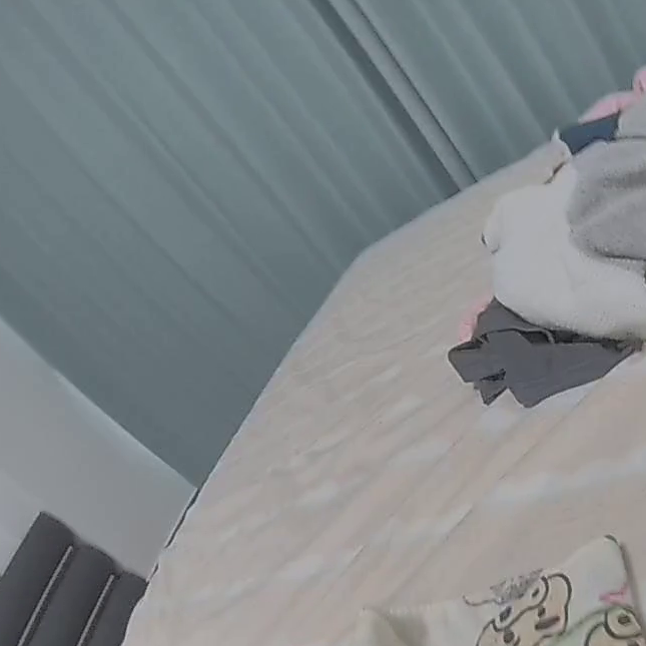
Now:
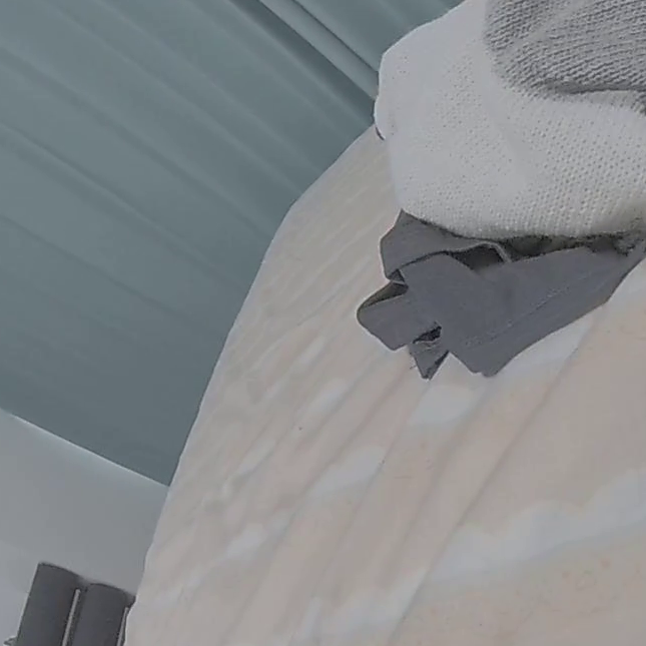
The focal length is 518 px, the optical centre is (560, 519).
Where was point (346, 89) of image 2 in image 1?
[429, 161]
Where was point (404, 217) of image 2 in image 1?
[495, 303]
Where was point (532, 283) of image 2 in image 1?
[564, 358]
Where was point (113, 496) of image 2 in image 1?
[127, 469]
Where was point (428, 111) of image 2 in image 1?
[523, 245]
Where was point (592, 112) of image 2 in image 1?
[615, 272]
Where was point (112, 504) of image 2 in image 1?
[125, 476]
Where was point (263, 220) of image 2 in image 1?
[332, 256]
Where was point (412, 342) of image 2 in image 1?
[480, 379]
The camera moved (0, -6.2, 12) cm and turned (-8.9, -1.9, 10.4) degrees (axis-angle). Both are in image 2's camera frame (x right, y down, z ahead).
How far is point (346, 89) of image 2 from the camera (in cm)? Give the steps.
Same point in image 1: (429, 161)
Lens distortion: too large to triangulate
Depth by eye ≈ 86.2 cm
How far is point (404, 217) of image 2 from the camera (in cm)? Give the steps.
Same point in image 1: (495, 303)
Lens distortion: too large to triangulate
Depth by eye ≈ 19.3 cm
